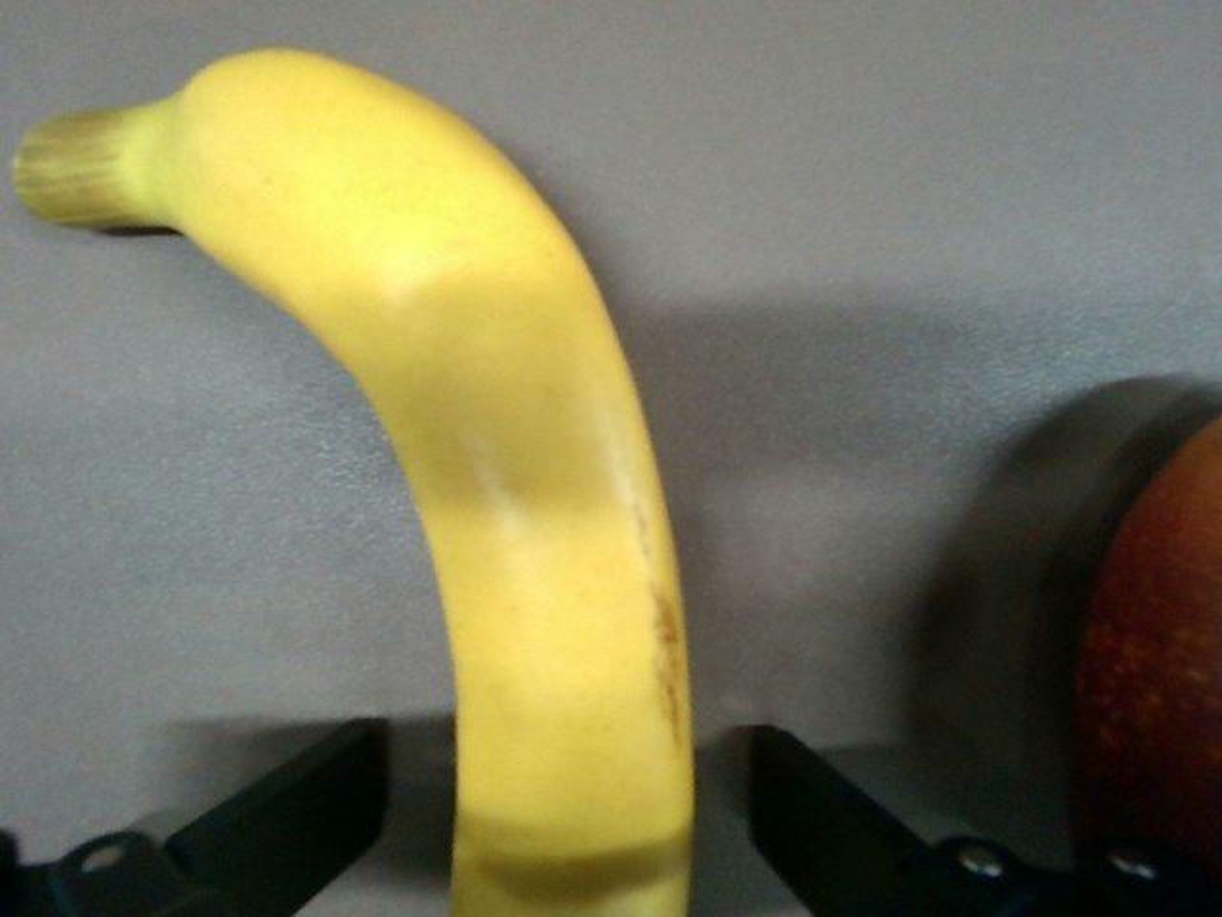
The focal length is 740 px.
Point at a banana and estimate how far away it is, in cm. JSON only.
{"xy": [545, 537], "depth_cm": 9.5}
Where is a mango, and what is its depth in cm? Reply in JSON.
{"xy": [1154, 669], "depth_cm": 9.6}
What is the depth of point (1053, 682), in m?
0.132
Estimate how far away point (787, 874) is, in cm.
8.9
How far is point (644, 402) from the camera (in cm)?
13.2
